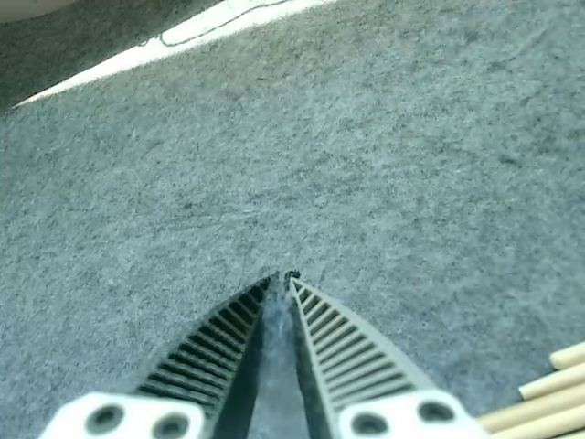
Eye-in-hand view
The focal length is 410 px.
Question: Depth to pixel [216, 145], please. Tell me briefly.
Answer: About 0.254 m.

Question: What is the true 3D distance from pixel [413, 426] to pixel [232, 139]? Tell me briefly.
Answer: Best guess: 0.209 m.

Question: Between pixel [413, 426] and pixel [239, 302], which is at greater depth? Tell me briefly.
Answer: Looks like pixel [239, 302].

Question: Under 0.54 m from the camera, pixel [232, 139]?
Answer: yep

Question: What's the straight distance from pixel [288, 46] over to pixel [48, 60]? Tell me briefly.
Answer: 0.272 m

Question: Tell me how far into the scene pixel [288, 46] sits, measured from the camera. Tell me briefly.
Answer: 0.268 m.

